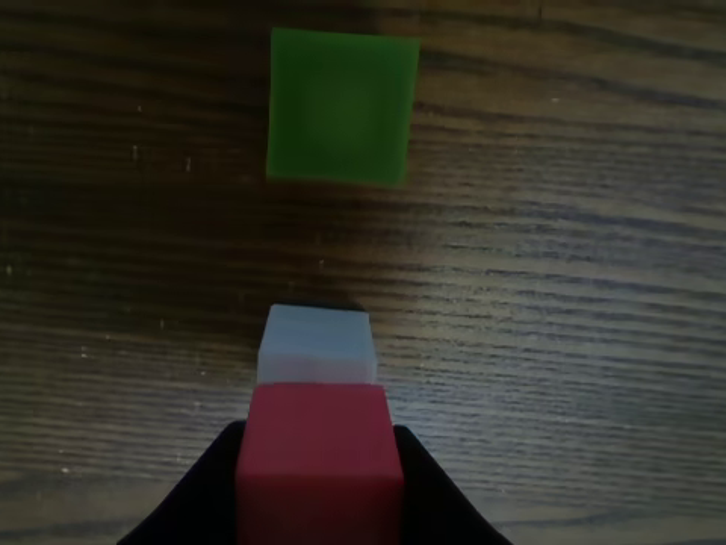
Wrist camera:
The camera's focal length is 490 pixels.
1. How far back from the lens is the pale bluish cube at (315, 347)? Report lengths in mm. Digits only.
108
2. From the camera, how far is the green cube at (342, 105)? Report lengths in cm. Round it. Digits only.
9
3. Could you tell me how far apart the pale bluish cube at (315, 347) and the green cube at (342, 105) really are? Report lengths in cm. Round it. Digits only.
5
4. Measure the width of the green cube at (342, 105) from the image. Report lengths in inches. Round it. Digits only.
1
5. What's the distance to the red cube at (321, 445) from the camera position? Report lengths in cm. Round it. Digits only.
8
